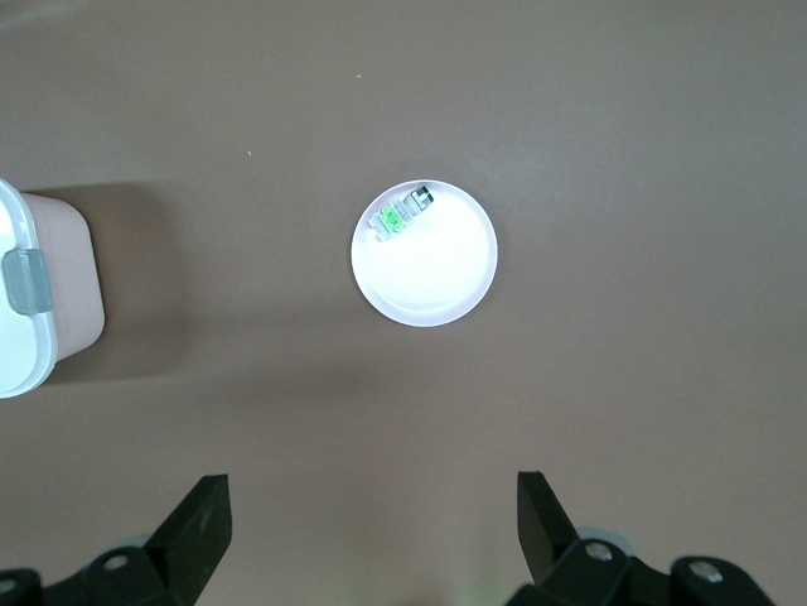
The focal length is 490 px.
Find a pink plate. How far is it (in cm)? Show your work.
Position in the image: (443, 277)
Edges: (351, 254), (497, 254)
Size in pixels = 497 - 351 = 146 px
Actual size ≈ 18.6 cm
Depth = focal length × actual size / size in pixels = 490 × 18.6 / 146 = 62.4 cm
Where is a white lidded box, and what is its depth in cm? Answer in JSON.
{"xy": [25, 354], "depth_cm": 50.1}
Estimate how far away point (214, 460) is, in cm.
67.9
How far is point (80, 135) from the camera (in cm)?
61.8
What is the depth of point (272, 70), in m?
0.604
